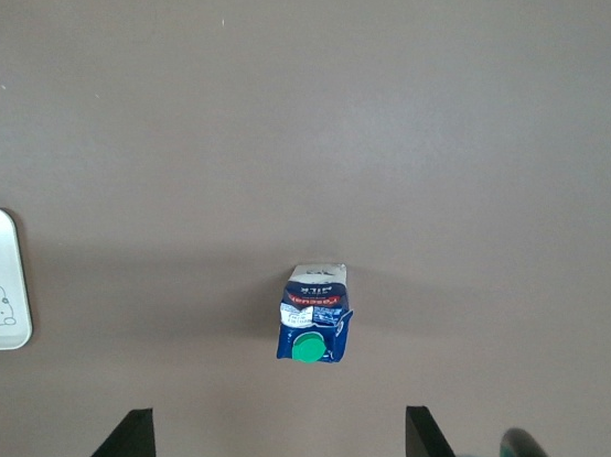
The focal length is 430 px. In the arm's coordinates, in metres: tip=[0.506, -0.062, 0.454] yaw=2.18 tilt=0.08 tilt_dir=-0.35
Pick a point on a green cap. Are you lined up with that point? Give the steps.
Green cap: at (309, 346)
Spot straight below the gripper: (319, 248)
Gap right in the picture ≈ -0.004 m
Gap up in the picture ≈ -0.070 m
Picture right, in the arm's axes = (cos(yaw), sin(yaw)) = (cos(2.18), sin(2.18)) = (-0.572, 0.820)
Picture up, in the arm's axes = (-sin(yaw), cos(yaw)) = (-0.820, -0.572)
Move = gap right * picture right + gap up * picture up = -0.004 * (-0.572, 0.820) + (-0.070) * (-0.820, -0.572) = (0.060, 0.037) m
New position = tip + move = (0.506, -0.062) + (0.060, 0.037) = (0.566, -0.025) m
Length of the move = sqrt(0.060^2 + 0.037^2) = 0.070 m
Lined up (within 0.02 m)? 0.070 >= 0.02, so no
